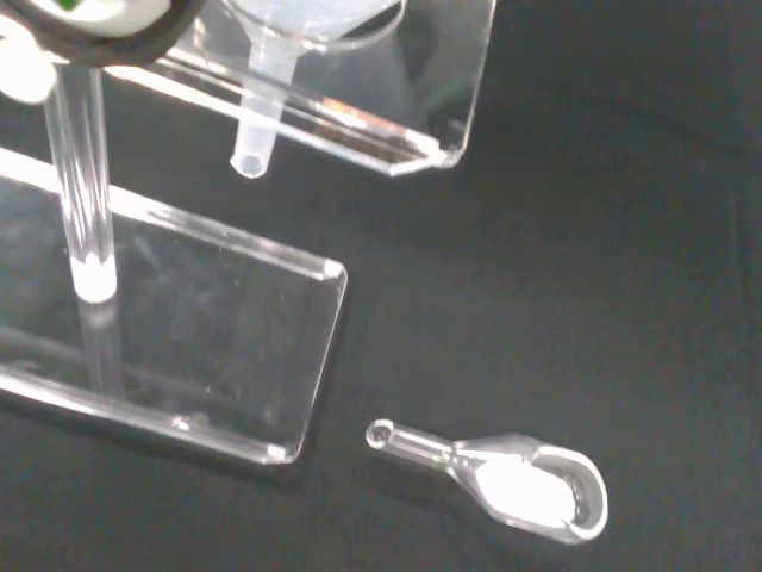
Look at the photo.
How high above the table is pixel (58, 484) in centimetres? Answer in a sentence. Its height is 0.0 cm.
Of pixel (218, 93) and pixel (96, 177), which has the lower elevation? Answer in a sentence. It's pixel (96, 177).
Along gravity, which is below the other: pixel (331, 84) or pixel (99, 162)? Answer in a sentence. It's pixel (99, 162).
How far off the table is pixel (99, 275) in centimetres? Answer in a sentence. It's 2.2 cm up.
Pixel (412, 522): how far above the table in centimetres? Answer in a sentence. It's 0.0 cm up.
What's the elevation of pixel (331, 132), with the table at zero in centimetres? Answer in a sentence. Its height is 17.8 cm.
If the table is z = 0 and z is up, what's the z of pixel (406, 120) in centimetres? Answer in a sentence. Its height is 18.5 cm.
